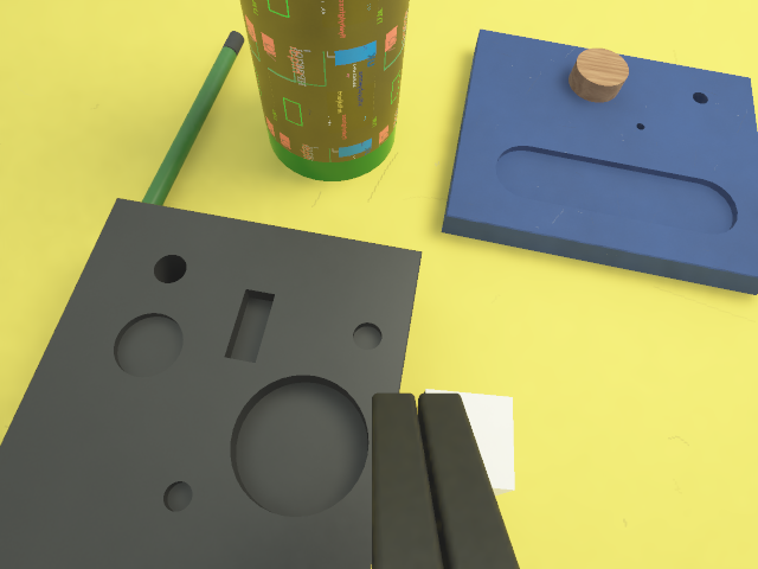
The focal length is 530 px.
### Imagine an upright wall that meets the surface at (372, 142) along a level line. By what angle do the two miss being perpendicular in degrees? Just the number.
90

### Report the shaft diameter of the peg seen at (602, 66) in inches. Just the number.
1

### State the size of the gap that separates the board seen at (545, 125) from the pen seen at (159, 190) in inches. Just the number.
5

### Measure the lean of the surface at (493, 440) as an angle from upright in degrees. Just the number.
90

